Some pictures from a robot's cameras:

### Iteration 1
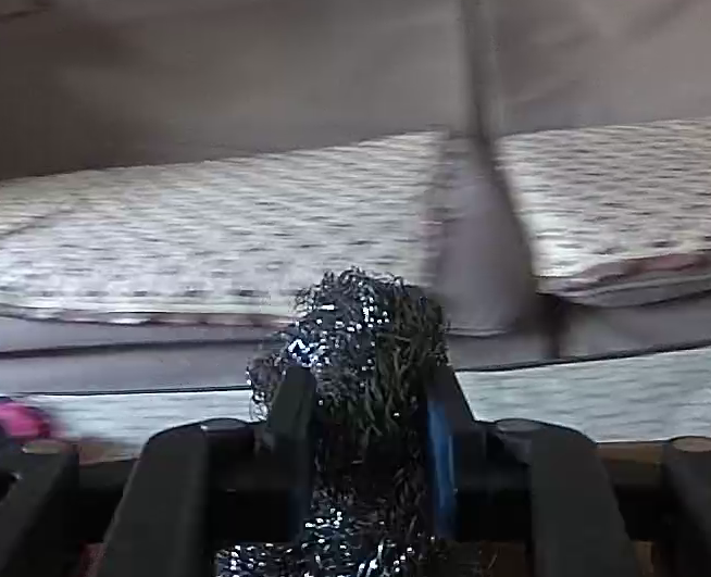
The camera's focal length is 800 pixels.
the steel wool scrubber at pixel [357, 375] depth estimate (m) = 0.13
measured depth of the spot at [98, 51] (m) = 1.58
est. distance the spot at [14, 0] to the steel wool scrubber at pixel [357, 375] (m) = 1.75
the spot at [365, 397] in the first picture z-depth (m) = 0.13
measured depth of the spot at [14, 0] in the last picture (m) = 1.58

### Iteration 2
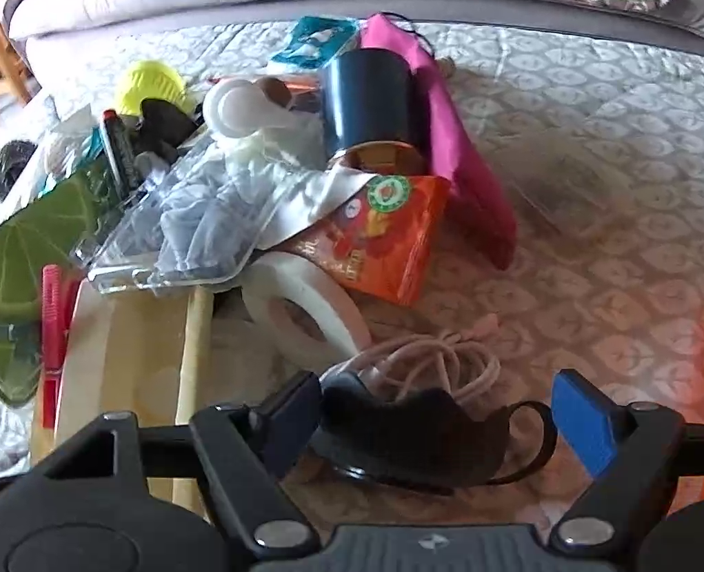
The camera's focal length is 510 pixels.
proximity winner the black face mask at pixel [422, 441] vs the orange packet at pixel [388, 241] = black face mask
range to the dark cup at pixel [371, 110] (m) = 0.20
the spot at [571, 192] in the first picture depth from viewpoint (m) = 1.12

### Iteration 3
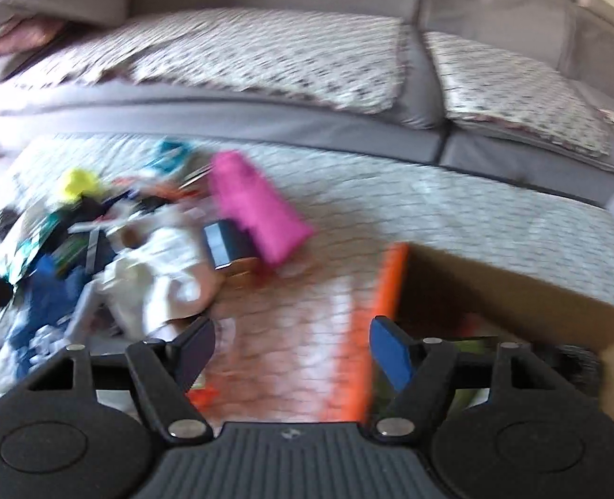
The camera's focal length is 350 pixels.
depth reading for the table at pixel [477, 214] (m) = 0.43
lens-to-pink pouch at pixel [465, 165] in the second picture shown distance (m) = 0.19
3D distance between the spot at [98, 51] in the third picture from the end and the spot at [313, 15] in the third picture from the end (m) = 0.46
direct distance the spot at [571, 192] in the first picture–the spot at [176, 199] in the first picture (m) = 0.62
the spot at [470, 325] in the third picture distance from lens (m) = 0.29
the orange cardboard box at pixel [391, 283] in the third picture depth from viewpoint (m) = 0.24
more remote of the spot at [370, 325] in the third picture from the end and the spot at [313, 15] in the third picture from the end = spot at [313, 15] in the third picture from the end
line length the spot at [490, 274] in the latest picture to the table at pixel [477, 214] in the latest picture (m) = 0.20
